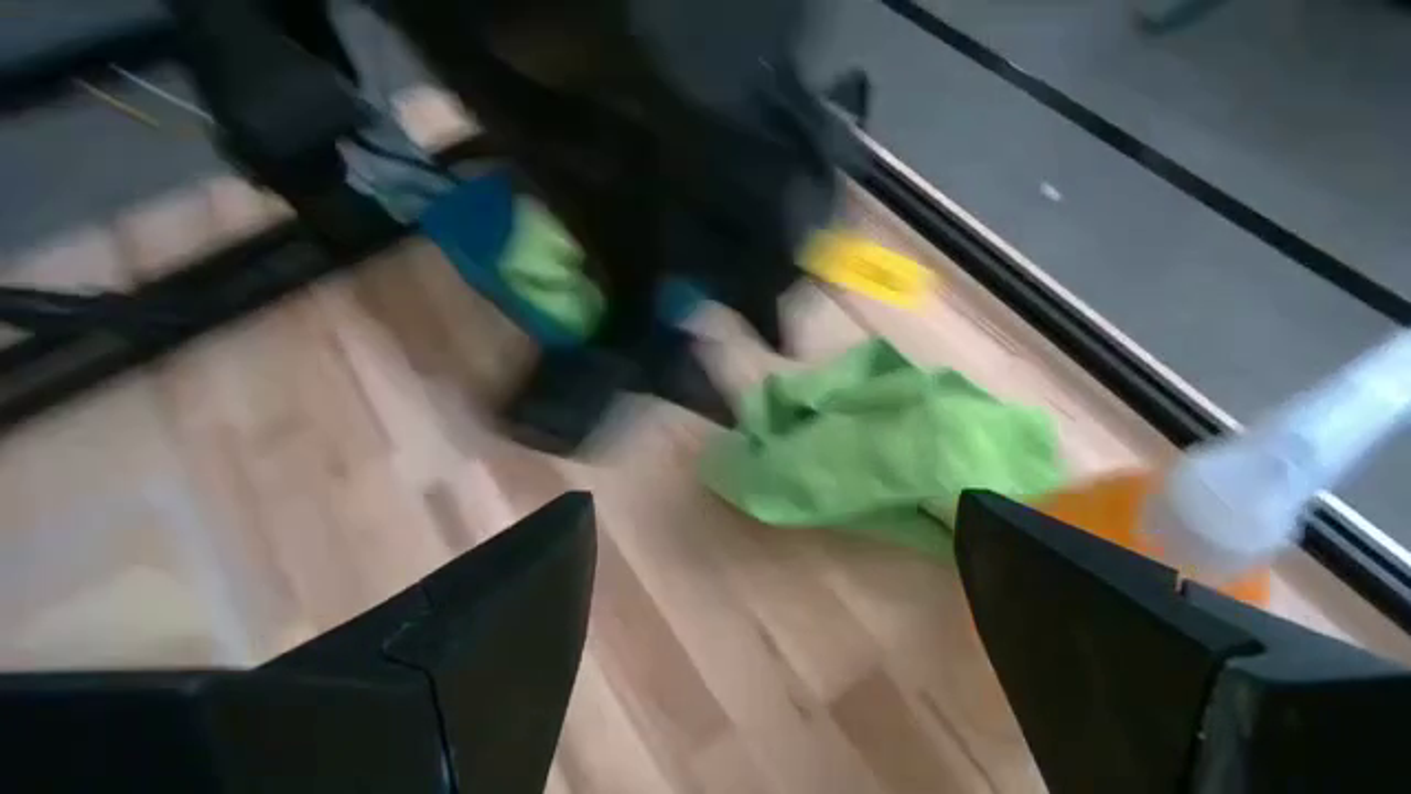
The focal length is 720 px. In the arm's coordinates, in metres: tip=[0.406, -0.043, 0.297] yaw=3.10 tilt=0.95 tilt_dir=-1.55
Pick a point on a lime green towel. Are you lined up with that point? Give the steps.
Lime green towel: pixel (869, 433)
Spot straight below the gripper: (793, 773)
Error right in the image ~ 0.053 m
Error up in the image ~ 0.172 m
Image right, in the arm's axes = (cos(yaw), sin(yaw)) = (cos(3.10), sin(3.10)) = (-0.999, 0.042)
Image up, in the arm's axes = (-sin(yaw), cos(yaw)) = (-0.042, -0.999)
Move = error right * image right + error up * image up = 0.053 * (-0.999, 0.042) + 0.172 * (-0.042, -0.999) = (-0.060, -0.170) m
New position = tip + move = (0.406, -0.043) + (-0.060, -0.170) = (0.346, -0.213) m
Length of the move = sqrt((-0.060)**2 + (-0.170)**2) = 0.180 m
Lined up (within 0.02 m)? 0.180 >= 0.02, so no
